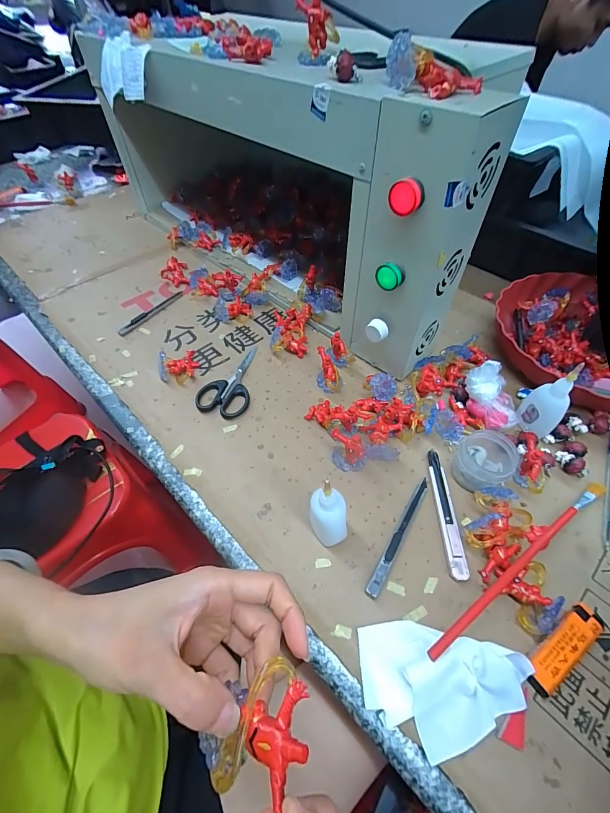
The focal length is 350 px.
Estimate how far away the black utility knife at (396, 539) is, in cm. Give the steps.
Edge pixels: (426, 482), (369, 597)
Real size across the view ≈ 12.4 cm
Size in the image = √((426 − 369)² + (597 − 482)²) = 128 px
Depth = focal length × real size / size in the image = 350 × 12.4 / 128 = 33.9 cm
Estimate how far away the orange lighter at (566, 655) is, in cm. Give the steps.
Edge pixels: (593, 611), (533, 687)
Real size across the view ≈ 7.8 cm
Size in the image = √((593 − 533)² + (687 − 611)²) = 97 px
Depth = focal length × real size / size in the image = 350 × 7.8 / 97 = 28.1 cm
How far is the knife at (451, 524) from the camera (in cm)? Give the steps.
Edge pixels: (433, 450), (461, 582)
Real size across the view ≈ 13.5 cm
Size in the image = √((461 − 433)² + (582 − 450)²) = 135 px
Depth = focal length × real size / size in the image = 350 × 13.5 / 135 = 35.0 cm
